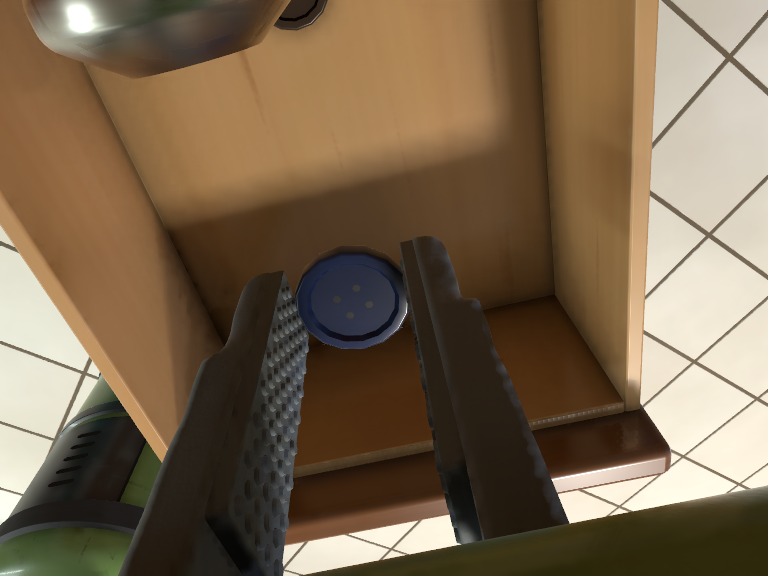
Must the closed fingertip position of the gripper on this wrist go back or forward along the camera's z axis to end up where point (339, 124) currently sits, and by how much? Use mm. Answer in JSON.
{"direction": "forward", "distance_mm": 64}

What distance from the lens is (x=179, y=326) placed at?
8.77 inches

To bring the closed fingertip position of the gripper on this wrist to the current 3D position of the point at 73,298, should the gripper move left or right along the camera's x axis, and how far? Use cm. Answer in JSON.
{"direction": "left", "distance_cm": 8.8}

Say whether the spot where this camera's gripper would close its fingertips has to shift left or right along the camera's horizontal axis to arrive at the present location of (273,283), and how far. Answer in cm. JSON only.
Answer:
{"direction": "left", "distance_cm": 1.8}

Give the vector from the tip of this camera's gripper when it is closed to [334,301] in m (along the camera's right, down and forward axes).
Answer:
(-0.004, 0.010, -0.014)

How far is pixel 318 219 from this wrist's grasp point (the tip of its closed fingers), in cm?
9.1

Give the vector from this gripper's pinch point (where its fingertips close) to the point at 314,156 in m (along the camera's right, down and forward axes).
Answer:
(-0.020, -0.050, 0.070)

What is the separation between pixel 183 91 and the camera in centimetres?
20.0

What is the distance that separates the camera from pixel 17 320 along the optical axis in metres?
0.91

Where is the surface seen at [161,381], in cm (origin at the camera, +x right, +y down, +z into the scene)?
(-8.7, 3.6, 19.9)

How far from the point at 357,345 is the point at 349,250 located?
28 millimetres

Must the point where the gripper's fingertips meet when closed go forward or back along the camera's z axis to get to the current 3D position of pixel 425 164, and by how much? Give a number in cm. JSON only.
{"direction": "forward", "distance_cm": 7.5}

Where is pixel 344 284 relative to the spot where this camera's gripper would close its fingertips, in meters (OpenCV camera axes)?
(-0.001, 0.005, -0.016)

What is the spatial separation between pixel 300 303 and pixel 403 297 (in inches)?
1.04

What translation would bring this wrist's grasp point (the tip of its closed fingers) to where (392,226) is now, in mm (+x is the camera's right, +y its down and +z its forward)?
(13, -22, 89)

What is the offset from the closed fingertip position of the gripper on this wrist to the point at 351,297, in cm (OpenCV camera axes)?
(0.1, 0.8, -1.4)

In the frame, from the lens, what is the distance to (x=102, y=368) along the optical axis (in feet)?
0.56

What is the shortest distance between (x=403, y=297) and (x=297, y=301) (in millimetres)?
27

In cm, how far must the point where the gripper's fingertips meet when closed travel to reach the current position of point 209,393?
6.3

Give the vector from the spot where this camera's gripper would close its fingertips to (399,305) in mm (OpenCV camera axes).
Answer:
(13, 11, -14)
